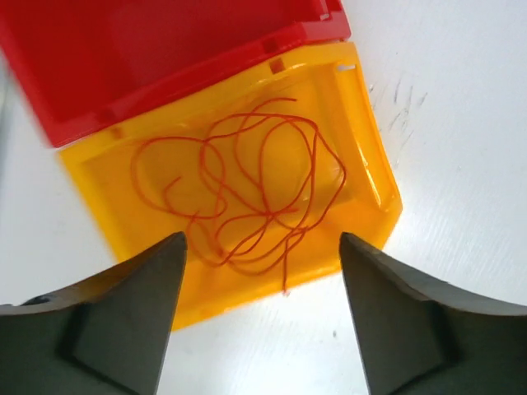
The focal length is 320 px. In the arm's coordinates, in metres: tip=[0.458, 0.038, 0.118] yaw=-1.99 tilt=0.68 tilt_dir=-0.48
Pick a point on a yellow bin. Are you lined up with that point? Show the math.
Yellow bin: pixel (375, 177)
Spot straight below the gripper: (256, 198)
Gap right in the picture ≈ 0.075 m
Gap up in the picture ≈ 0.020 m
Picture right, in the arm's axes = (cos(yaw), sin(yaw)) = (cos(-1.99), sin(-1.99)) = (-0.407, -0.913)
Picture up, in the arm's axes = (-sin(yaw), cos(yaw)) = (0.913, -0.407)
Move = gap right * picture right + gap up * picture up = 0.075 * (-0.407, -0.913) + 0.020 * (0.913, -0.407) = (-0.012, -0.077) m
New position = tip + move = (0.458, 0.038) + (-0.012, -0.077) = (0.446, -0.039) m
Distance to move = sqrt((-0.012)^2 + (-0.077)^2) = 0.078 m
Lined up (within 0.02 m)? 0.078 >= 0.02, so no
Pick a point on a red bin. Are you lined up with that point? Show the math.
Red bin: pixel (123, 66)
Spot straight below the gripper: (256, 198)
Gap right in the picture ≈ -0.093 m
Gap up in the picture ≈ 0.094 m
Picture right, in the arm's axes = (cos(yaw), sin(yaw)) = (cos(-1.99), sin(-1.99)) = (-0.407, -0.913)
Picture up, in the arm's axes = (-sin(yaw), cos(yaw)) = (0.913, -0.407)
Move = gap right * picture right + gap up * picture up = -0.093 * (-0.407, -0.913) + 0.094 * (0.913, -0.407) = (0.124, 0.047) m
New position = tip + move = (0.458, 0.038) + (0.124, 0.047) = (0.582, 0.085) m
Distance to move = sqrt(0.124^2 + 0.047^2) = 0.133 m
Lined up (within 0.02 m)? 0.133 >= 0.02, so no
